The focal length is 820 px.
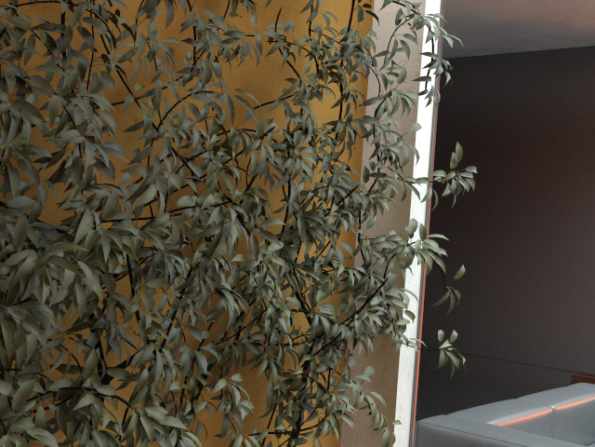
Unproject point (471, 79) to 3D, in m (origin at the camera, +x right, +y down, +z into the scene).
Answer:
(1.42, -1.17, 6.65)

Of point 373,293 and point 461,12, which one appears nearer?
point 373,293

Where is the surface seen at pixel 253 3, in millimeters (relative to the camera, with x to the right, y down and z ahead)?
(-142, -706, 2630)

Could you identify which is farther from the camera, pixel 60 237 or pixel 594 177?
pixel 594 177

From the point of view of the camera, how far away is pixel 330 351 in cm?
273

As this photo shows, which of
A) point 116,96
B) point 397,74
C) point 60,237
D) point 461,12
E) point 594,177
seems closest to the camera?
point 60,237

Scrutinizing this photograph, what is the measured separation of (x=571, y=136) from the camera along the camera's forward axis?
6.10 metres

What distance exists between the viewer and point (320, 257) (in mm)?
2817

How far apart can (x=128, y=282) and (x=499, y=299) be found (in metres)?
4.43

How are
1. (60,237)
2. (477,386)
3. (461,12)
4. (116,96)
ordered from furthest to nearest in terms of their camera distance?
(477,386)
(461,12)
(116,96)
(60,237)

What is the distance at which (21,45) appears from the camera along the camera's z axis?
6.07ft

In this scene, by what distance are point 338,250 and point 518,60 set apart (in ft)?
13.4

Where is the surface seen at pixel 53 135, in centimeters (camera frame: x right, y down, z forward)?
(-59, -21, 199)

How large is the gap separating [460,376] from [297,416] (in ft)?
13.1

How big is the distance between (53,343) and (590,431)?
3.64 metres

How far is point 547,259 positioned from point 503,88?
1394 mm

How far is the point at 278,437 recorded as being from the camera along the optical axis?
275cm

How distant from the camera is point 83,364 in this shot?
7.82 feet

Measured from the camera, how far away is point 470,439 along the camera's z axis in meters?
3.50

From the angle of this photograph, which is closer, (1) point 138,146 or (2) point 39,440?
(2) point 39,440

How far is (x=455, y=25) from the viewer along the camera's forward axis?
579cm

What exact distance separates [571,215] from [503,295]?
81cm

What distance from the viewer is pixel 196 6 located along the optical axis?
8.66 feet
